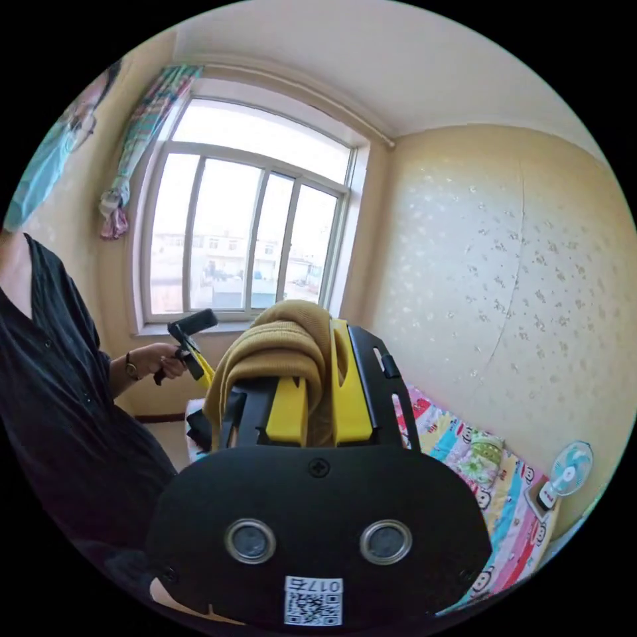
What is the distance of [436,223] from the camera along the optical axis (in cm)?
126.6

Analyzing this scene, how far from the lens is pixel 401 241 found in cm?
159.9

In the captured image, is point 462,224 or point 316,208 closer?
point 462,224

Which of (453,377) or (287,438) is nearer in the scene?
(287,438)

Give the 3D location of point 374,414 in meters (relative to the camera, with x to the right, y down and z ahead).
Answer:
(0.021, 0.034, 0.065)

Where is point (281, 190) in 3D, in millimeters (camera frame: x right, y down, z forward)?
(-369, -1316, 1499)

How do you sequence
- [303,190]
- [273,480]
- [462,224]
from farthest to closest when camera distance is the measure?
[303,190] > [462,224] > [273,480]

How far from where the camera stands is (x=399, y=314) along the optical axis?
165.5 cm

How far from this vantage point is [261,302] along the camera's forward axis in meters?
1.741

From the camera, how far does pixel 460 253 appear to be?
1.126m

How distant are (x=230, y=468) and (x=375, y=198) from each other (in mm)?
2290

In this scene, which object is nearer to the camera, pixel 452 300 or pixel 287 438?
pixel 287 438

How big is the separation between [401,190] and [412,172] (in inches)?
10.01

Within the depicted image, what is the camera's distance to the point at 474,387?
1.030 metres

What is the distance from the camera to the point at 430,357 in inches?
54.31

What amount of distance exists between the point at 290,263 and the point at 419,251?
4.073 ft

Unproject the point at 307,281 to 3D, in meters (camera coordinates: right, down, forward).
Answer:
(-0.123, -0.480, 1.951)

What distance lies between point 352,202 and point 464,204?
1.144m

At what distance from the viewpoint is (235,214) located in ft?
4.483

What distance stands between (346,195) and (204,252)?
5.251 feet

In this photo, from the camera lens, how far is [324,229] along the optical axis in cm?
186.8

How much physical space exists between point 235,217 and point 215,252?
1.157ft

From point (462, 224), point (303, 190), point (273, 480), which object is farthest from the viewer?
point (303, 190)
